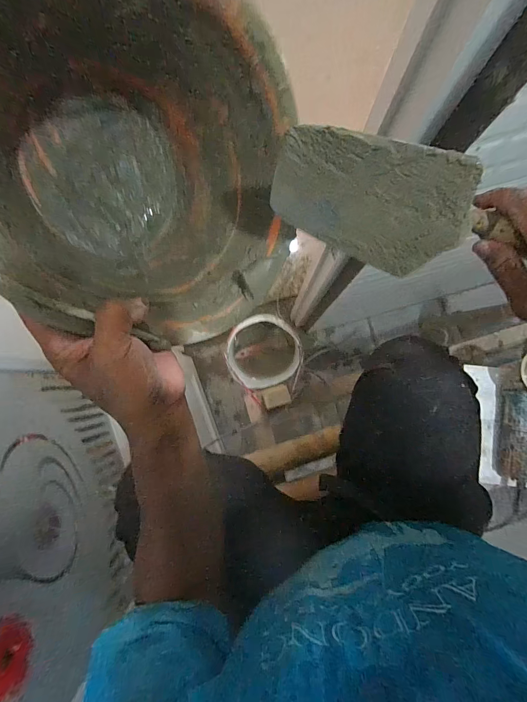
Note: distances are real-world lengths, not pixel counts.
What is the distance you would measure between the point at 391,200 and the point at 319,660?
41.0 cm

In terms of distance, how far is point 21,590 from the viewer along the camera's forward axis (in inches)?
13.61

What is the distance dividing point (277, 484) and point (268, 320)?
1.174 feet

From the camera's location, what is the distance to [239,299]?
0.30 m

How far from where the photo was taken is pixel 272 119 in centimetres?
26.3

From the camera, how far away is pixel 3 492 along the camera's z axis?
371 mm

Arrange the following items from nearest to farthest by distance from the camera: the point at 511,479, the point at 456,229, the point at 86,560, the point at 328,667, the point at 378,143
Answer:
1. the point at 378,143
2. the point at 456,229
3. the point at 328,667
4. the point at 86,560
5. the point at 511,479

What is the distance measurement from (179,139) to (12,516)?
0.47 m

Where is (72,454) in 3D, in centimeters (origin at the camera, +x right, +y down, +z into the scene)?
(-29.8, 16.2, 49.7)

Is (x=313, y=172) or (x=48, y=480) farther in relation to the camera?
(x=48, y=480)

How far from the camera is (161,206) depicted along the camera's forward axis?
36.2cm

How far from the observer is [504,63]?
279mm

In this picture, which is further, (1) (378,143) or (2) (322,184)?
(2) (322,184)

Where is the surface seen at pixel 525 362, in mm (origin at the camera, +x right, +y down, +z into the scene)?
(512, 23, 621)

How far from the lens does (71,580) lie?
1.327 feet

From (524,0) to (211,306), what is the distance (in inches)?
13.56

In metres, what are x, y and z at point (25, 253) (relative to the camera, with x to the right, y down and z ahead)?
(-0.143, -0.058, 0.190)

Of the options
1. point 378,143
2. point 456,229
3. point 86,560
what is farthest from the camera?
point 86,560

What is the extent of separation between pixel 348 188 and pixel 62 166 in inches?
10.66

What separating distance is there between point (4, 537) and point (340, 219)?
47.7 cm

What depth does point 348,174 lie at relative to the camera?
0.715 ft

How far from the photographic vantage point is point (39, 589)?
0.36 m

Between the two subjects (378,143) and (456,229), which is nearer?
(378,143)
